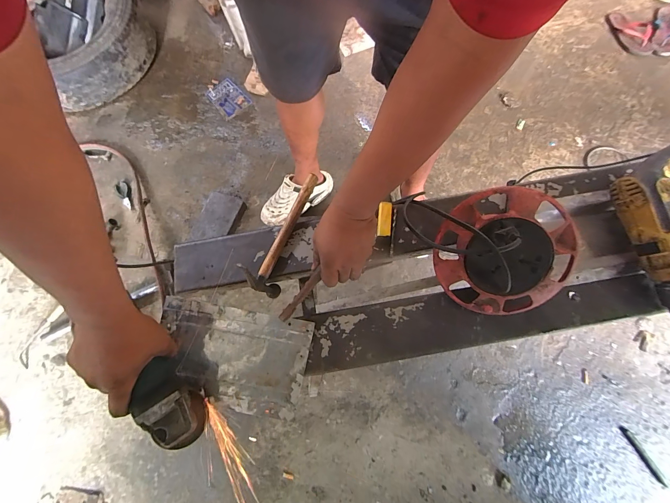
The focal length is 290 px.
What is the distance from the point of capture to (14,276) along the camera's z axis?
3.504ft

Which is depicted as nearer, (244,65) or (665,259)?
(665,259)

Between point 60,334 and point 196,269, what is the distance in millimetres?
847

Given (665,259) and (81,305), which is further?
(665,259)

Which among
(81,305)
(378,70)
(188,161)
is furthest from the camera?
(188,161)

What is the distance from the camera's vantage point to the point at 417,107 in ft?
0.921

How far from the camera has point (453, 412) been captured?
0.946m

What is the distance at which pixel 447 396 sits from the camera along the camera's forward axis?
0.956 m

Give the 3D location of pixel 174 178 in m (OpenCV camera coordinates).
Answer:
(-0.650, -0.296, 1.176)

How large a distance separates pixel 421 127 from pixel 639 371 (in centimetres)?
138.3

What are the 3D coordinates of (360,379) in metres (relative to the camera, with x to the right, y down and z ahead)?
(0.086, 0.422, 0.958)

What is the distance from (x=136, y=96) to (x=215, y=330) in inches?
52.32

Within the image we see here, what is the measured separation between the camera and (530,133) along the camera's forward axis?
3.673 ft

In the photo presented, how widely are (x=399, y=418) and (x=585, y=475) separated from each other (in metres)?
0.644

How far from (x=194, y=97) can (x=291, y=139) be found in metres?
0.718

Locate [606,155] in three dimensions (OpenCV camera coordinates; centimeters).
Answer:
(98.4, -34.8, 105.2)

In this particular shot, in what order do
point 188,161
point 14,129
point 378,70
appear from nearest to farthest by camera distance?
1. point 14,129
2. point 378,70
3. point 188,161

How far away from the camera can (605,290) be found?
51.8 centimetres

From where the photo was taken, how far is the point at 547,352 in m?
0.987

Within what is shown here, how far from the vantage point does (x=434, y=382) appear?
964 mm

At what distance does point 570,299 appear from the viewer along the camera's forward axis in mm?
502

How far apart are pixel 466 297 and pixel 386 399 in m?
0.604

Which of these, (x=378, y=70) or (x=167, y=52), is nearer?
(x=378, y=70)
